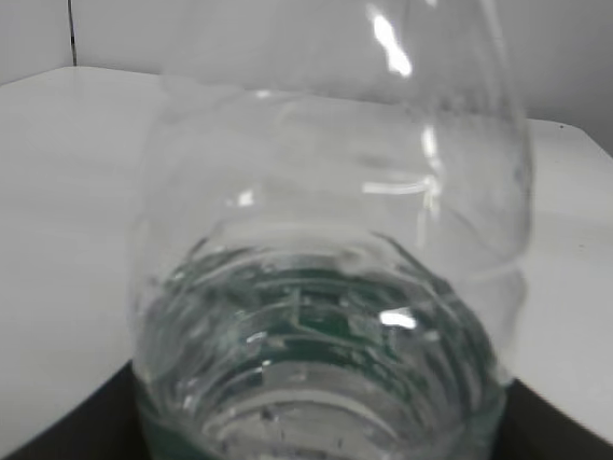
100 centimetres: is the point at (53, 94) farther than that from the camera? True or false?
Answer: false
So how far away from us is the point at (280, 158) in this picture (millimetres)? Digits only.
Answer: 393
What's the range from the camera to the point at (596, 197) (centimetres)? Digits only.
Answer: 37.5
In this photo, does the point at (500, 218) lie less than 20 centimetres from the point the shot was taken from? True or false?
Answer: false
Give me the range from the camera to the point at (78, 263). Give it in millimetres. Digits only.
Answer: 256
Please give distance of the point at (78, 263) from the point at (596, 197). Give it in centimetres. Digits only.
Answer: 33.6
